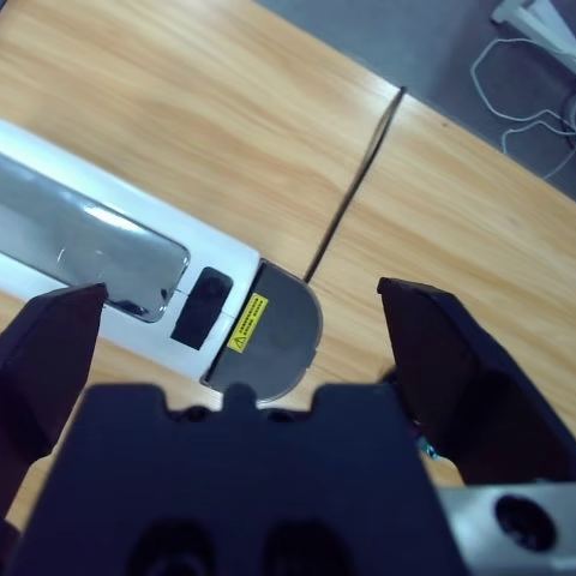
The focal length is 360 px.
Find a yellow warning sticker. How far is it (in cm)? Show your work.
Pixel: (246, 324)
Opposite edges: (234, 350), (261, 295)
Apparent size = sqrt((261 - 234)**2 + (350 - 295)**2) = 61 px
Real size ~ 4.5 cm
Depth = focal length * real size / apparent size = 360 * 4.5 / 61 = 26.6 cm
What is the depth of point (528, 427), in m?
0.064
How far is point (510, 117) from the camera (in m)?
1.295
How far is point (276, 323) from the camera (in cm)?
26.7
